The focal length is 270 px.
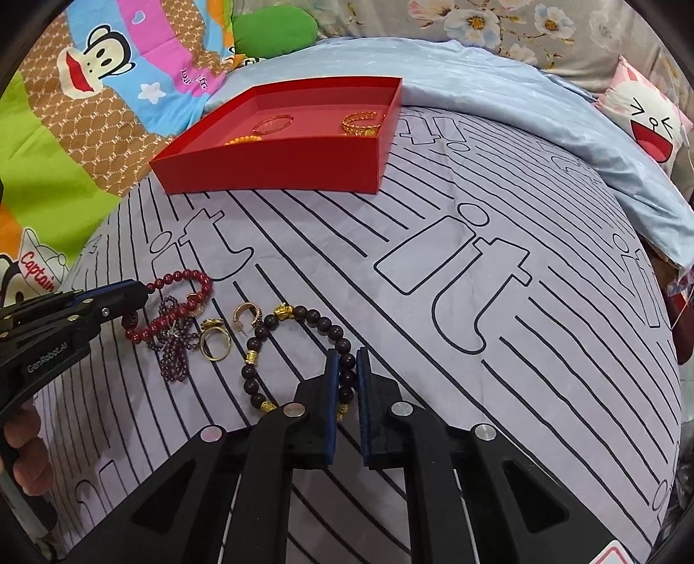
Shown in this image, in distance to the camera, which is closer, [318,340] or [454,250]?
[318,340]

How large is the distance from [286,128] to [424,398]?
1.090 feet

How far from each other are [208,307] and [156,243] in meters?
0.11

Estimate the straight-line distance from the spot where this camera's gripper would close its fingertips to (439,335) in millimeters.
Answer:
48

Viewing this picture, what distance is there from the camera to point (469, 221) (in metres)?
0.18

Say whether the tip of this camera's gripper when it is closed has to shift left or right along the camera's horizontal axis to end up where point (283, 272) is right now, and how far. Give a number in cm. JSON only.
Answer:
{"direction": "left", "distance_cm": 4.1}

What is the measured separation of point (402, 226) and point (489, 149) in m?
0.18

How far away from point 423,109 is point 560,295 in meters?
0.31

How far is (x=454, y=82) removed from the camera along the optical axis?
315mm

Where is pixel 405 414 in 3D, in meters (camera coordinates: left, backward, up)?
(-0.018, -0.075, -0.038)

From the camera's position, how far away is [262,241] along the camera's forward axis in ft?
0.59

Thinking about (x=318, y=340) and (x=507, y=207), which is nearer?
(x=318, y=340)

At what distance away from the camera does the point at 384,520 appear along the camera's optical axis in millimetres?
86

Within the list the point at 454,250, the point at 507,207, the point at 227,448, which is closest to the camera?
the point at 227,448

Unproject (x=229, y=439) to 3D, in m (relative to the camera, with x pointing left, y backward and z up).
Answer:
(0.035, -0.066, -0.044)

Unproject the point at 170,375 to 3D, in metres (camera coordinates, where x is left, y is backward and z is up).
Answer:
(0.107, -0.130, -0.050)

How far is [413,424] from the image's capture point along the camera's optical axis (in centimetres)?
7.1

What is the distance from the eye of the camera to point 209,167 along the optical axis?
200 millimetres

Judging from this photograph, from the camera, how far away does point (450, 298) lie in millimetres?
144

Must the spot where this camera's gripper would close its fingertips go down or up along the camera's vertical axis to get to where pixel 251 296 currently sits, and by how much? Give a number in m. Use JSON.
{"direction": "up", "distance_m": 0.034}

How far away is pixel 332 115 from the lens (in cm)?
30.5

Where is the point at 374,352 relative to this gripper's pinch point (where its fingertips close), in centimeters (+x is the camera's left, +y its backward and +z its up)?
(-1.2, -0.3, 0.6)

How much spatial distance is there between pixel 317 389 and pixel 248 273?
0.10 metres

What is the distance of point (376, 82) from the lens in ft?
0.95

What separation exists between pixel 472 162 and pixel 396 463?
0.26 m

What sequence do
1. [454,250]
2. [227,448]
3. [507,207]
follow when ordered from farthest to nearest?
[507,207]
[454,250]
[227,448]

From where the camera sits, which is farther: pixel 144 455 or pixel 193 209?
pixel 193 209
